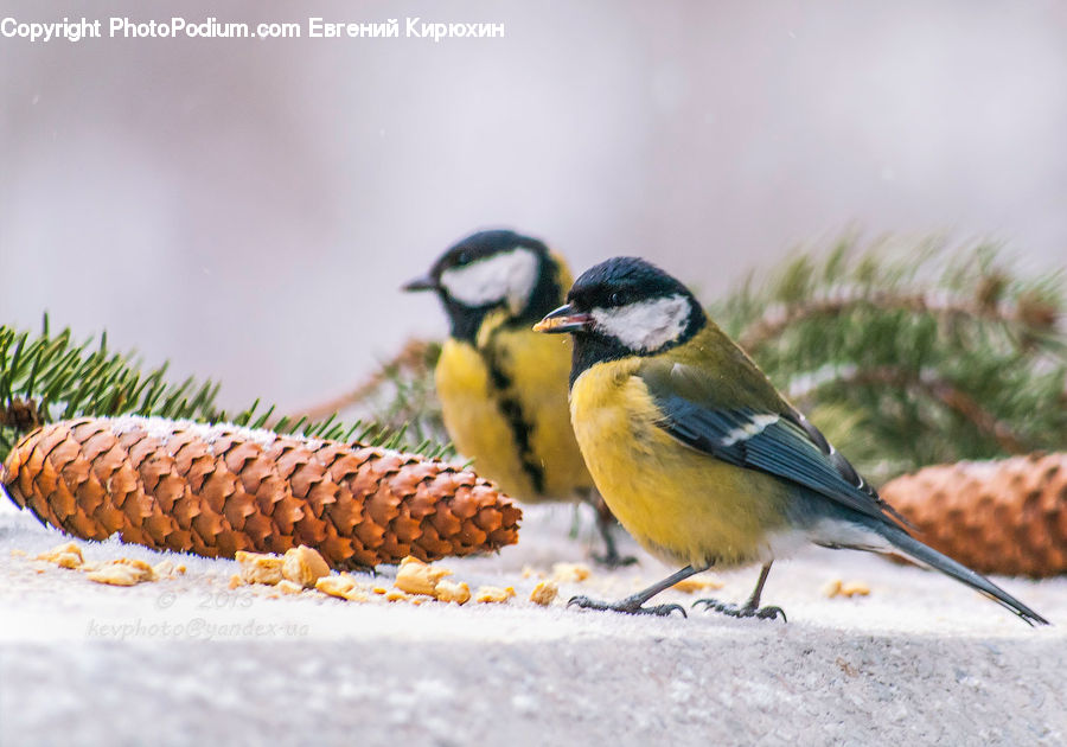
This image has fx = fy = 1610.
From the lens, the great tit bird near (x=709, y=446) is about 32.4 cm away.
Taking its longest dimension, the bread crumb near (x=123, y=573) measures about 1.2 cm.
The distance between the camera and the second bird near (x=509, y=370) comes out to 42.1 cm.
distance from the great tit bird near (x=709, y=446) to the bread crumb near (x=123, y=573) is roughly 11.8 cm
